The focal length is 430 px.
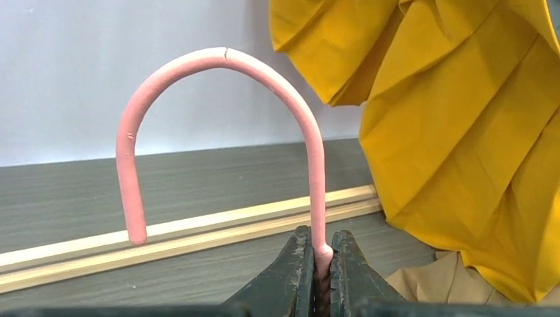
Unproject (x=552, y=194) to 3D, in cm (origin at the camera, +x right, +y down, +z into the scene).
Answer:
(24.1, 3.1, 35.6)

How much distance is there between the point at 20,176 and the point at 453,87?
52.7cm

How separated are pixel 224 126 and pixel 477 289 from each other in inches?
16.17

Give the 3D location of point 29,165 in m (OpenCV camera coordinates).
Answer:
(-0.321, 0.011, 0.595)

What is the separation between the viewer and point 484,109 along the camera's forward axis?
40.6 cm

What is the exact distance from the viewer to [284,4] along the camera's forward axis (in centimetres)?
50.4

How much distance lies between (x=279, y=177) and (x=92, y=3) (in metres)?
0.303

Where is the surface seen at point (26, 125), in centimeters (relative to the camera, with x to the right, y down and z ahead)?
(-31.4, -4.0, 57.9)

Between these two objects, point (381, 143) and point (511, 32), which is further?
point (381, 143)

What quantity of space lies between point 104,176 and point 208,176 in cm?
13.1

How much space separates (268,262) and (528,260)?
0.275 metres

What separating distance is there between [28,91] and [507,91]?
0.538 metres

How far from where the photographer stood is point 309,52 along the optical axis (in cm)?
53.5

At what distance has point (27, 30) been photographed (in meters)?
0.522

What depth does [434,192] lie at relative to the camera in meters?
0.484

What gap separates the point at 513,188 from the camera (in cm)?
40.6

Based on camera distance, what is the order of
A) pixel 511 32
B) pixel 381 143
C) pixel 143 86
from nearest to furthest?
1. pixel 143 86
2. pixel 511 32
3. pixel 381 143

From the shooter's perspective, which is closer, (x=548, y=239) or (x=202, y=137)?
(x=548, y=239)

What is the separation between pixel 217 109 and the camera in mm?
639

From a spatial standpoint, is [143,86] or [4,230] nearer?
[143,86]

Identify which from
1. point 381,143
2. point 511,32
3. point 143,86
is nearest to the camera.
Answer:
point 143,86

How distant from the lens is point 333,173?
626mm

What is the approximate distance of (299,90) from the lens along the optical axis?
660 mm
